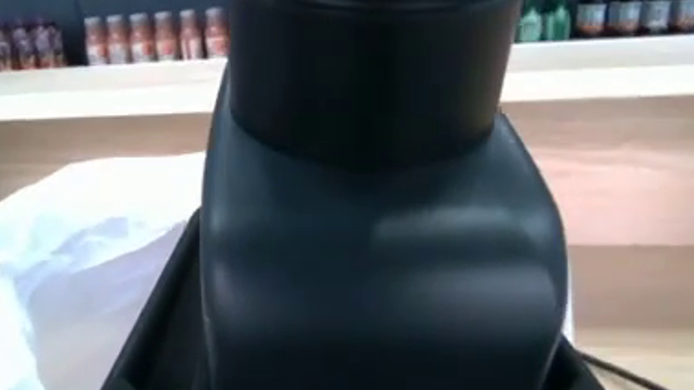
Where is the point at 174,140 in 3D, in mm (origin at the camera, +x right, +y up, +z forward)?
(-154, 49, 525)

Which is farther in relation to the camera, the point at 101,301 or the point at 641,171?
the point at 641,171

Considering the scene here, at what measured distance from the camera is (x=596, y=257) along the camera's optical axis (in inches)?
21.94

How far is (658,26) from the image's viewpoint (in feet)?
5.704

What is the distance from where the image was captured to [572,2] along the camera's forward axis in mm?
1823

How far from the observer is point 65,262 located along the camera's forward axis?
1.133 feet

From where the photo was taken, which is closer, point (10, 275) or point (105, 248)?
point (10, 275)

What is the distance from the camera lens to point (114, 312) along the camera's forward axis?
1.314 feet

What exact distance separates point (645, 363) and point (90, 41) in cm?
172.4

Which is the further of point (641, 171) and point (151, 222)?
point (641, 171)

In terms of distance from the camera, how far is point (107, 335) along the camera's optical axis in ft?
1.292

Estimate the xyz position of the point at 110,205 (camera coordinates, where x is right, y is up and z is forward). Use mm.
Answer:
(-146, -7, 358)

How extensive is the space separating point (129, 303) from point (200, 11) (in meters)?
1.628

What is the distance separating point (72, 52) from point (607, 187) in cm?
180.3

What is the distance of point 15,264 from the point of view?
0.998 feet

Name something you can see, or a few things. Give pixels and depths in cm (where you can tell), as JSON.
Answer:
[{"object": "bottle", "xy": [215, 35]}, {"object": "bag", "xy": [43, 275], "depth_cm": 32.7}]

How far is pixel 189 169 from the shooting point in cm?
37.5

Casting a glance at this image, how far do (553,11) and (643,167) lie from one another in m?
1.345
